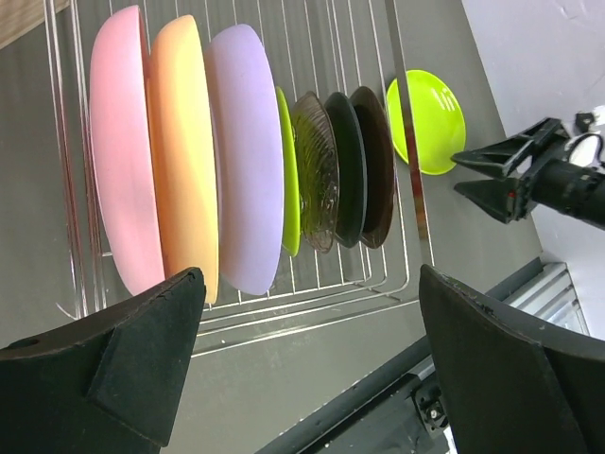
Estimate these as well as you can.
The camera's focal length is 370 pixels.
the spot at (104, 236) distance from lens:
33.4 cm.
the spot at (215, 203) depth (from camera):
19.0 cm.
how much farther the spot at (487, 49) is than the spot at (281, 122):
36.6 cm.
